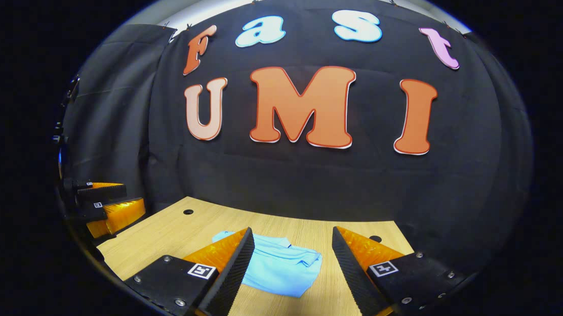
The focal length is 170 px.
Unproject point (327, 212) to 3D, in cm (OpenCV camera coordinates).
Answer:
(19.3, 26.0, 62.4)

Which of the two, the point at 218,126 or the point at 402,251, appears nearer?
the point at 402,251

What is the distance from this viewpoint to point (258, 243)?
47.5 cm

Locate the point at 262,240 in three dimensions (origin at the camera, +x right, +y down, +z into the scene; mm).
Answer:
(-70, 328, 495)

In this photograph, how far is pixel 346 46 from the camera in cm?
41.3

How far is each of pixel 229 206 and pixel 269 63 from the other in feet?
2.456

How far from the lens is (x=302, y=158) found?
57.3 centimetres

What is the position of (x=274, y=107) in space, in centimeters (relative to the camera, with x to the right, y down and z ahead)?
(-2.5, -20.0, 54.7)

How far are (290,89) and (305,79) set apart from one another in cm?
6.8

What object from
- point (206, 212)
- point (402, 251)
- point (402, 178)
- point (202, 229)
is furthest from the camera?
point (206, 212)

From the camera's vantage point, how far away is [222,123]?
2.056 feet

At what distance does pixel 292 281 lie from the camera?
30.5cm

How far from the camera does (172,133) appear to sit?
74.0cm

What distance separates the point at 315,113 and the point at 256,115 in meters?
0.214

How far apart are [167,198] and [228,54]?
898 mm

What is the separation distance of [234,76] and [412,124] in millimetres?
709

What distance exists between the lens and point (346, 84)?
1.495 ft

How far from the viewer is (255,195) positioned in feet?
2.255

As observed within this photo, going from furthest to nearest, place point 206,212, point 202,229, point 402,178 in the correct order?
point 206,212 > point 202,229 > point 402,178

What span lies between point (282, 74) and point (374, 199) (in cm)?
64.4

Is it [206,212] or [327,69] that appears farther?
[206,212]

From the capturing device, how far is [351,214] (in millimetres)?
599
